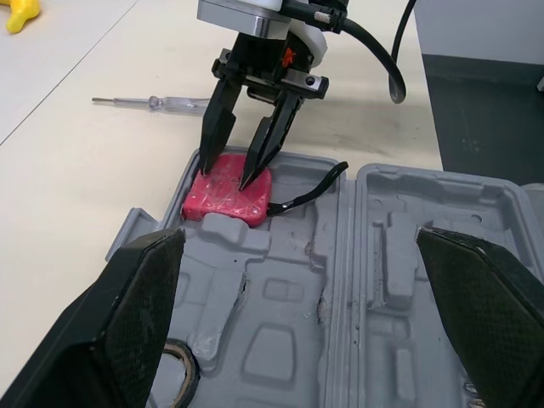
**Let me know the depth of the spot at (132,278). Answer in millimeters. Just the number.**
66

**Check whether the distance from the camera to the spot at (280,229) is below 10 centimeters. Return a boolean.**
False

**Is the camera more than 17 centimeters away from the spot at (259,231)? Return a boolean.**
True

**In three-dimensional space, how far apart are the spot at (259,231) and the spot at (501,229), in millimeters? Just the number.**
171

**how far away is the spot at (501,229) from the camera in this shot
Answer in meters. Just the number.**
0.235

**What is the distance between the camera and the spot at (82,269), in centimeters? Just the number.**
22.9

